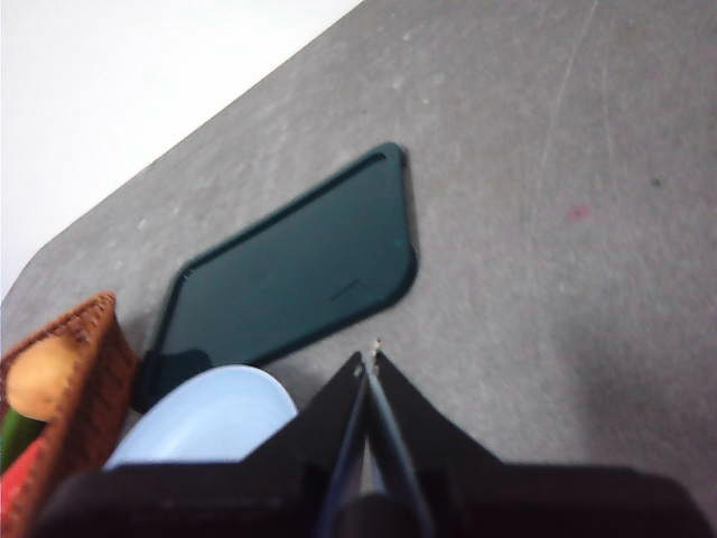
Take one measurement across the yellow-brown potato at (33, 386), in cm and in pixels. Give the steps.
True size: about 6.8 cm
Edge pixels: (22, 414), (54, 336)
Size in pixels = sqrt((54 - 22)^2 + (414 - 336)^2) = 84 px
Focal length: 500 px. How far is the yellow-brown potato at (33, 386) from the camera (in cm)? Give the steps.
Depth = focal length * true size / size in pixels = 500 * 6.8 / 84 = 40.5 cm
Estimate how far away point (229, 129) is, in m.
0.70
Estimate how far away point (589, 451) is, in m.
0.19
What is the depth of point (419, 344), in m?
0.27
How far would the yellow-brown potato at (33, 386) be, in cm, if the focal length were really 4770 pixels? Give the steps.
Depth = focal length * true size / size in pixels = 4770 * 6.8 / 84 = 386.1 cm
